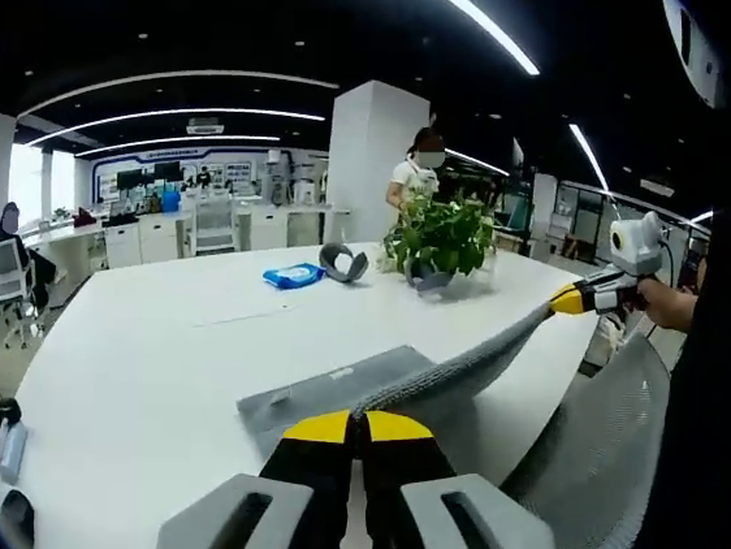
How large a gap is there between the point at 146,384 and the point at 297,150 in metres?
6.714

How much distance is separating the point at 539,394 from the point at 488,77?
364.0cm

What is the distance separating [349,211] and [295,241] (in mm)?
865

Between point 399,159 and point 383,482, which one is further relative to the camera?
point 399,159

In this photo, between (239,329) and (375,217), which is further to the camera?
(375,217)

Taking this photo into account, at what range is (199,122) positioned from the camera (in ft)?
15.746

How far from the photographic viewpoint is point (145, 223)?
198.3cm

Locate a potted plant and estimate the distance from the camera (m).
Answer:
(442,236), 0.837 m

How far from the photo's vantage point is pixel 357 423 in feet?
0.351

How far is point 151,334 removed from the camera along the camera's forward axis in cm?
44.7

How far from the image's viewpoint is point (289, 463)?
2.58 inches

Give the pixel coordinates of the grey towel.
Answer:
(338, 385)

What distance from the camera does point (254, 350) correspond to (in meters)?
0.469

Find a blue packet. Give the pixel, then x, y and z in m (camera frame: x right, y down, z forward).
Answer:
(293,276), at (-0.217, 0.005, 0.811)

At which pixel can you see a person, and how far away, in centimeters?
(416, 177), 178.4 centimeters

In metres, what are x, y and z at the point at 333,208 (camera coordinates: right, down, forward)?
(-0.414, -0.854, 3.502)

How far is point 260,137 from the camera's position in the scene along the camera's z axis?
18.828 ft

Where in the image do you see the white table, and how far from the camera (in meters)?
(143, 359), 0.368 meters

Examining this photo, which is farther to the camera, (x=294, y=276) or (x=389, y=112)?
(x=389, y=112)

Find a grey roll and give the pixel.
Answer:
[342,264]

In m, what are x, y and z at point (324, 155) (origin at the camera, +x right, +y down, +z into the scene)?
(-0.959, -2.794, 6.001)

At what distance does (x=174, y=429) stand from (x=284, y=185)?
3.701 meters

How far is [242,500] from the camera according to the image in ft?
0.143
